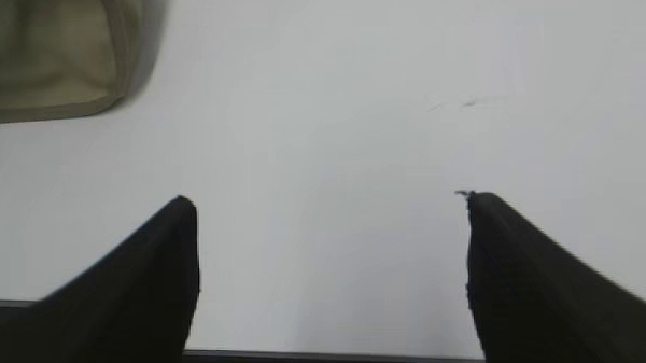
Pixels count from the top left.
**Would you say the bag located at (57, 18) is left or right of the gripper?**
left

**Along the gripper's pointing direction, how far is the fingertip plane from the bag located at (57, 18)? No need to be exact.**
25 cm

